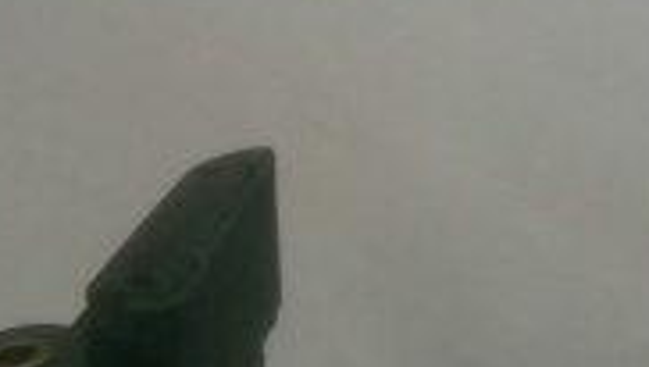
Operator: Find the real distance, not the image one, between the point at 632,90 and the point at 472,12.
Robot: 52 mm
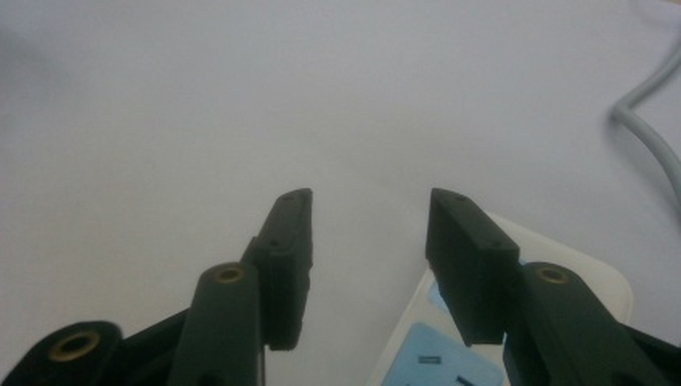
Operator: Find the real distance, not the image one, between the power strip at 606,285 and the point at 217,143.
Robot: 210 mm
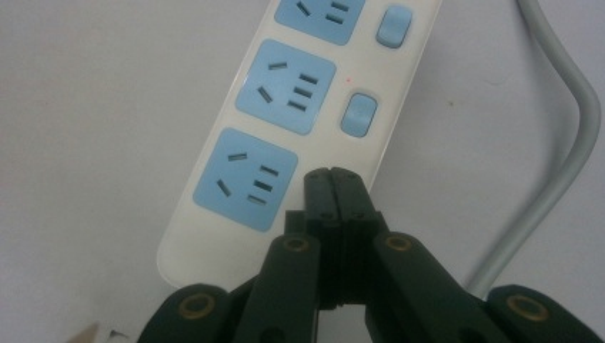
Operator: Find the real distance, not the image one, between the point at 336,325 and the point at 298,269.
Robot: 103 mm
